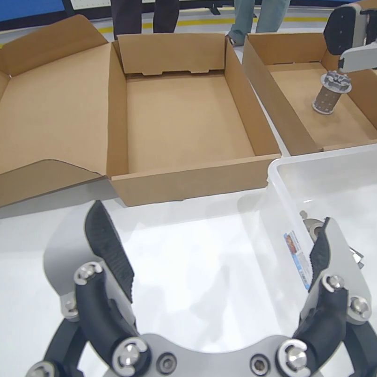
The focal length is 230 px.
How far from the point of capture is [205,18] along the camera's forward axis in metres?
1.81

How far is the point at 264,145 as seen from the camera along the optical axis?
0.34 m

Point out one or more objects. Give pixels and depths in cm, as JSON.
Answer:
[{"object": "small ribbed metal cylinder", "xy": [328, 94], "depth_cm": 39.4}]

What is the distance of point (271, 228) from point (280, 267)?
5.0 centimetres

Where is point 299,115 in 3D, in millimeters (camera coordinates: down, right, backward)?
(-140, 213, -424)

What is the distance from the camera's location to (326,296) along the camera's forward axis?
7.3 centimetres

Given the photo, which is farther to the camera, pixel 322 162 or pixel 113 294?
pixel 322 162

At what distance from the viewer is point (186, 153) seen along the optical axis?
1.206 ft

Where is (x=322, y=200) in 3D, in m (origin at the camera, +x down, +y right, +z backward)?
(0.018, 0.201, -0.322)

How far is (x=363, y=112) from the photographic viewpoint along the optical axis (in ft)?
1.40

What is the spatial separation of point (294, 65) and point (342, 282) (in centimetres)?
56.8

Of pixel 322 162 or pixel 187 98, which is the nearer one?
pixel 322 162

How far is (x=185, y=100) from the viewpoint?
0.44 meters

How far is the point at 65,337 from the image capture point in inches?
3.05

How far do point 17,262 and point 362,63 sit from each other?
18.58 inches

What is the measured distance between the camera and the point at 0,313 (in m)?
0.25

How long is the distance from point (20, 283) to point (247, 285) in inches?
11.09

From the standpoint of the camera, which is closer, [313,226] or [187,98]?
[313,226]
